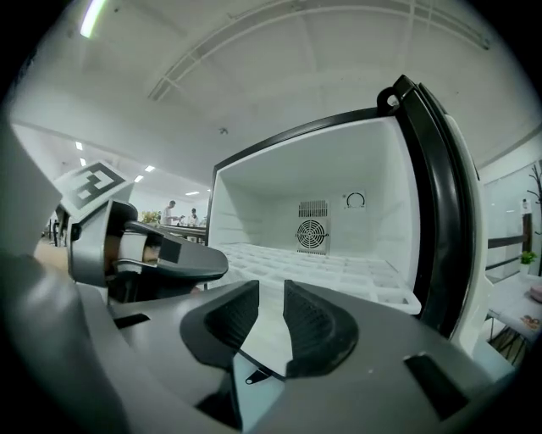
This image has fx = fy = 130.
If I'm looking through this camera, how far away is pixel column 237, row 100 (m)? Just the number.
1.59
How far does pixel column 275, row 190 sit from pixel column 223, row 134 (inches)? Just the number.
106
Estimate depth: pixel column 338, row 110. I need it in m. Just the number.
1.58
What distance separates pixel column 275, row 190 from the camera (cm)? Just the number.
39
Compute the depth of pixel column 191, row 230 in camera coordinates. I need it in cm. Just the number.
118
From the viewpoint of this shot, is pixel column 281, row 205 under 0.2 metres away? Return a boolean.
false
